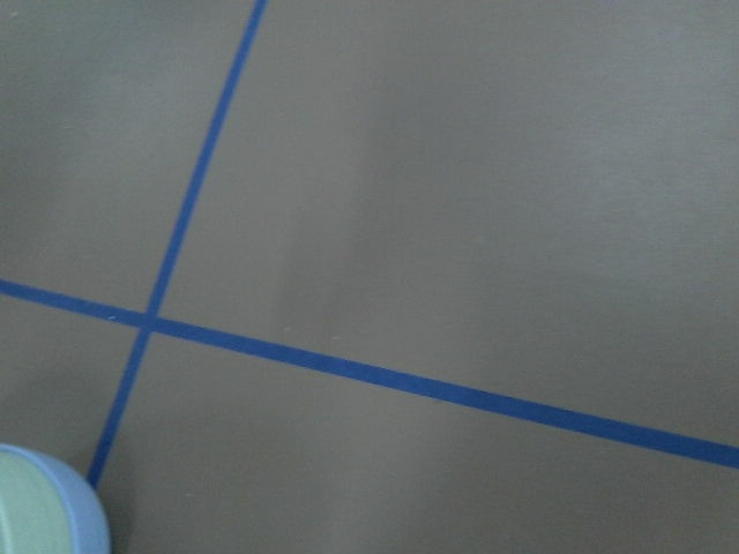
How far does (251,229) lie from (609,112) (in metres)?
0.234

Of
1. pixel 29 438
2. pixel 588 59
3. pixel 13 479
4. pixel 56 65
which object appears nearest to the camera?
pixel 13 479

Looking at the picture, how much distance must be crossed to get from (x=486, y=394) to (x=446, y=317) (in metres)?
0.048

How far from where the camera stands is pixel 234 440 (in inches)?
12.63

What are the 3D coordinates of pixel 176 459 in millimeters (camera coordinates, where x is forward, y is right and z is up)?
(326, -119, -113)

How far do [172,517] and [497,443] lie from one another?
0.645 feet

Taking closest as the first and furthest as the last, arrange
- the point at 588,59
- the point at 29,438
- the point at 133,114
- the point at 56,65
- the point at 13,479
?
1. the point at 13,479
2. the point at 588,59
3. the point at 29,438
4. the point at 133,114
5. the point at 56,65

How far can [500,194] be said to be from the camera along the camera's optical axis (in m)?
0.320

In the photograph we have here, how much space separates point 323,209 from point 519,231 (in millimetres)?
123

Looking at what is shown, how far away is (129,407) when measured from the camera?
1.124 feet

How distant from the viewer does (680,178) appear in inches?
11.72

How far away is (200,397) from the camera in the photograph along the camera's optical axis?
33.3 cm

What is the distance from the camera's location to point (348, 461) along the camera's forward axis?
302mm

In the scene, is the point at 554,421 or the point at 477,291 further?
the point at 477,291

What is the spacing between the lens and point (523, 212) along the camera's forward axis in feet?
1.031

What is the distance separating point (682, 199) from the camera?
0.966 feet

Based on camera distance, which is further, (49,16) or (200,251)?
(49,16)

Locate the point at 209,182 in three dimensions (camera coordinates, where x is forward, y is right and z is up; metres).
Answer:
(0.372, -0.112, 0.064)

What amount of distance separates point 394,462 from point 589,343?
0.125m

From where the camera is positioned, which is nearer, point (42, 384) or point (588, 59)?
point (588, 59)

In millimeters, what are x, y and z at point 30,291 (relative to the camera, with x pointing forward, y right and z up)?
(385, -246, -12)

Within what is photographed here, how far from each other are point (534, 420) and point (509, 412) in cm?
1.3

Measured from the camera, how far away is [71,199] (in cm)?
39.8
